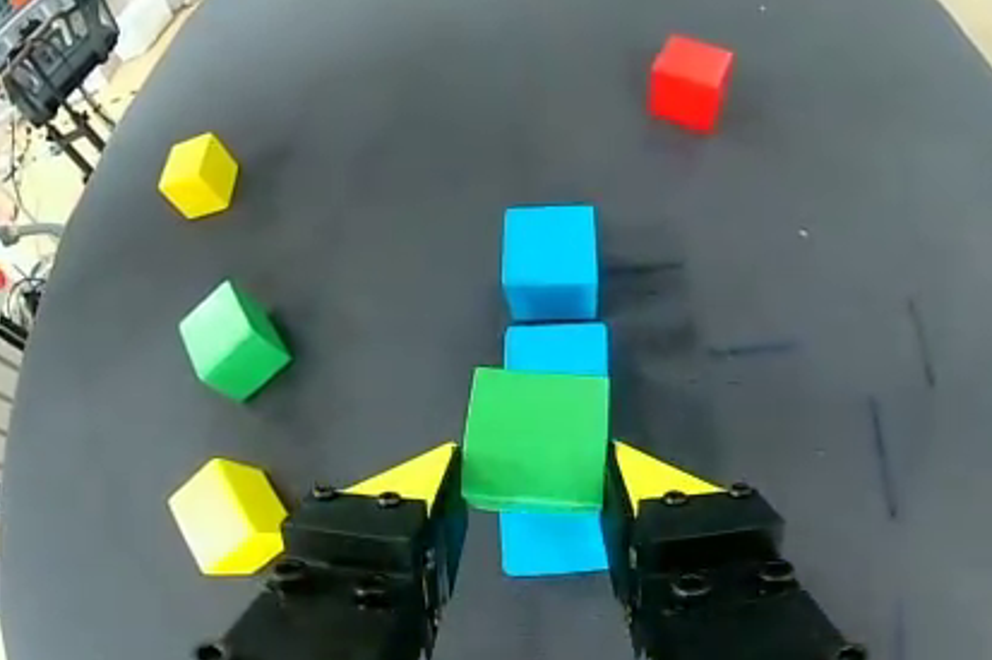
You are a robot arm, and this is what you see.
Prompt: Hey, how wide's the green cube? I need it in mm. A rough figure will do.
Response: About 30 mm across.

